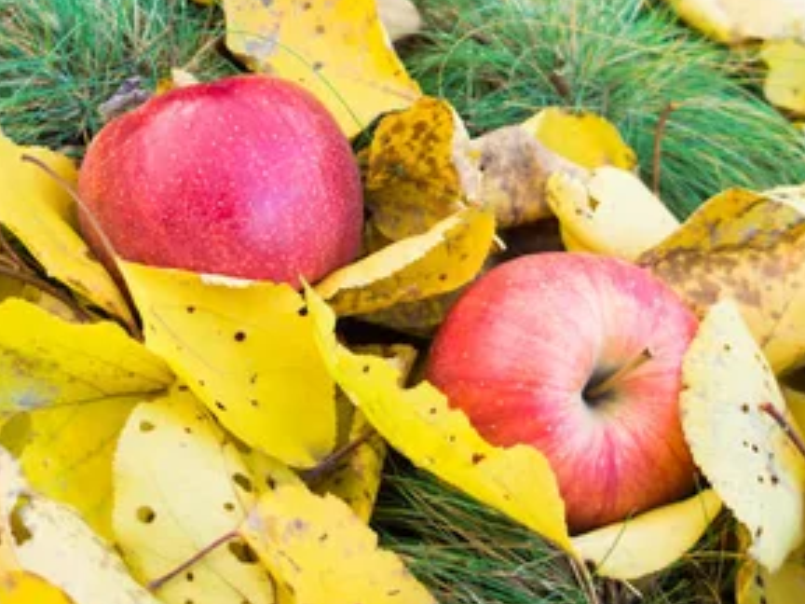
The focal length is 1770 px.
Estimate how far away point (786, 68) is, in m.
0.586
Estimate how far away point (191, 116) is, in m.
0.442
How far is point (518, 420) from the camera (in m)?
0.425
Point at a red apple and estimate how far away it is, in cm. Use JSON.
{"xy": [577, 376], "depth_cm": 42.9}
